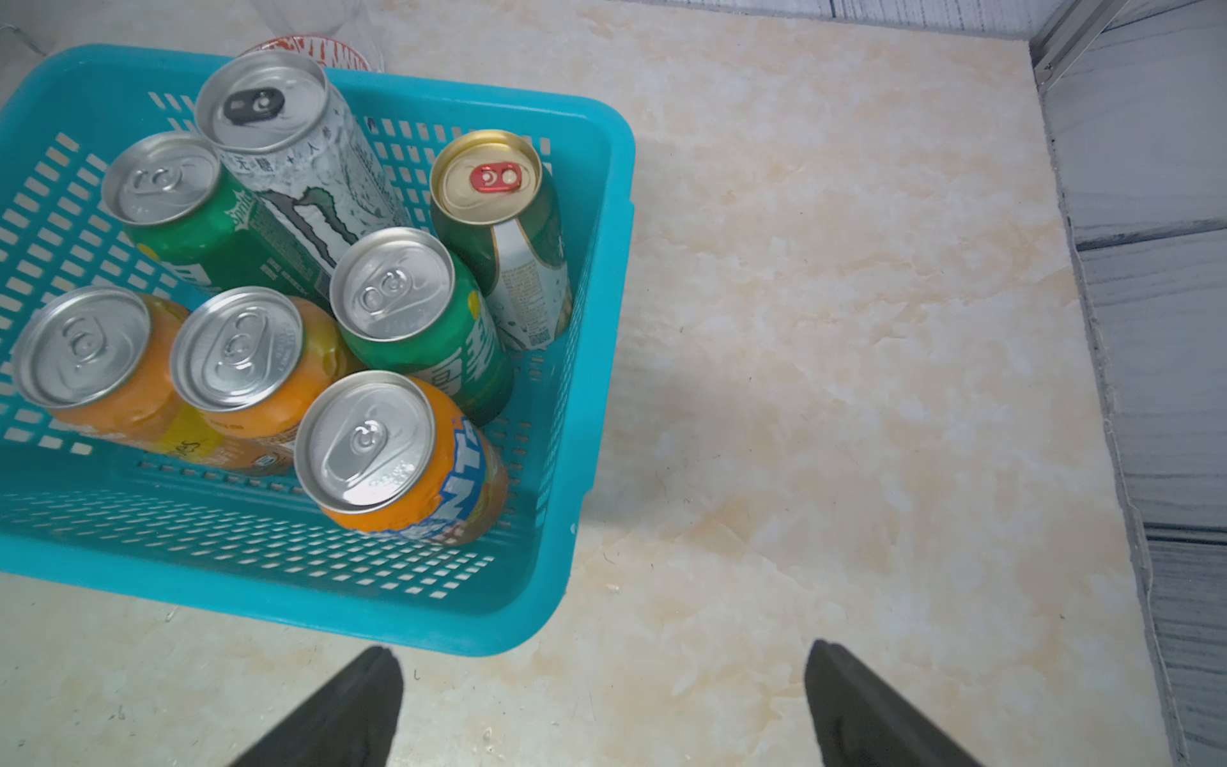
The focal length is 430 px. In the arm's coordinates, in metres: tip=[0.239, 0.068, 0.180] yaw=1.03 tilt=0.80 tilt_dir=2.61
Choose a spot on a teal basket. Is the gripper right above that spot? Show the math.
Teal basket: at (117, 518)
Where the gripper would land: (610, 598)
Gap right in the picture ~ -0.245 m
Gap up in the picture ~ 0.036 m
Picture right, in the arm's axes = (cos(yaw), sin(yaw)) = (cos(1.03), sin(1.03)) = (0.515, 0.857)
Picture up, in the arm's axes = (-sin(yaw), cos(yaw)) = (-0.857, 0.515)
Move = gap right * picture right + gap up * picture up = -0.245 * (0.515, 0.857) + 0.036 * (-0.857, 0.515) = (-0.157, -0.191) m
Goal = tip + move = (0.239, 0.068) + (-0.157, -0.191) = (0.082, -0.123) m
Length of the move = sqrt((-0.157)**2 + (-0.191)**2) = 0.247 m
Lined up (within 0.02 m)? 0.247 >= 0.02, so no
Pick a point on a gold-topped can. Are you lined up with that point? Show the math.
Gold-topped can: at (496, 219)
Where the gripper would land: (610, 598)
Gap right in the picture ~ -0.053 m
Gap up in the picture ~ 0.156 m
Picture right, in the arm's axes = (cos(yaw), sin(yaw)) = (cos(1.03), sin(1.03)) = (0.515, 0.857)
Picture up, in the arm's axes = (-sin(yaw), cos(yaw)) = (-0.857, 0.515)
Move = gap right * picture right + gap up * picture up = -0.053 * (0.515, 0.857) + 0.156 * (-0.857, 0.515) = (-0.161, 0.035) m
Goal = tip + move = (0.239, 0.068) + (-0.161, 0.035) = (0.078, 0.103) m
Length of the move = sqrt((-0.161)**2 + 0.035**2) = 0.165 m
Lined up (within 0.02 m)? 0.165 >= 0.02, so no
